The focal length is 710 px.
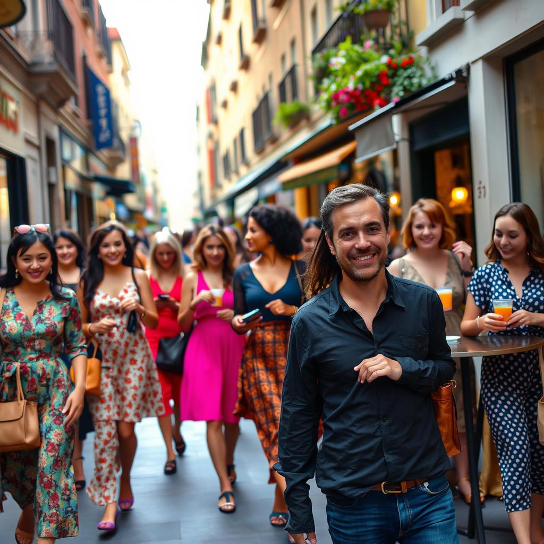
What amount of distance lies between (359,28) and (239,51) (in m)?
17.3

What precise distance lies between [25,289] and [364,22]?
6.76 meters

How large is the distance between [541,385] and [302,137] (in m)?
13.6

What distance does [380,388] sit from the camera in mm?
2453

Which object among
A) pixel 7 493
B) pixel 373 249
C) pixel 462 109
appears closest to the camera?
pixel 373 249

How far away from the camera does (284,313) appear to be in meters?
4.79

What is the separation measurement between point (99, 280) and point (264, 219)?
141 cm

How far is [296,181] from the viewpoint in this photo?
40.1 ft

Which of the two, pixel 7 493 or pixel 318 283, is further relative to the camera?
pixel 7 493

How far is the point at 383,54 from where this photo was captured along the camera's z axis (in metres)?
8.84

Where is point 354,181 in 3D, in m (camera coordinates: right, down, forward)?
(1.60, -1.77, 13.84)

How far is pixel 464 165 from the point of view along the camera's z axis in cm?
818

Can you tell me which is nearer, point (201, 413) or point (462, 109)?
point (201, 413)

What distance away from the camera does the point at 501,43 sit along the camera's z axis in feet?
20.5

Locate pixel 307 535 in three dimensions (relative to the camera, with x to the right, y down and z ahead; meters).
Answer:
(0.13, 0.94, 2.52)

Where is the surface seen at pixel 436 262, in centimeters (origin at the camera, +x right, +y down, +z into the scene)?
(121, -7, 520)

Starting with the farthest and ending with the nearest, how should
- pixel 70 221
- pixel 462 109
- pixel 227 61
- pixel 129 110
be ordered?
pixel 129 110, pixel 227 61, pixel 70 221, pixel 462 109

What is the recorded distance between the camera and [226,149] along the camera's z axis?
3538 cm

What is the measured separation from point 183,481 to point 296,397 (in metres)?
3.81

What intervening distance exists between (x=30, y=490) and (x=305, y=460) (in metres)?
2.39

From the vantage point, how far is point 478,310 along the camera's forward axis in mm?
4371

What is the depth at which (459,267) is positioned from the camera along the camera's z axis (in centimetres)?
518

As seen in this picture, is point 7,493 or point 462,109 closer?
point 7,493
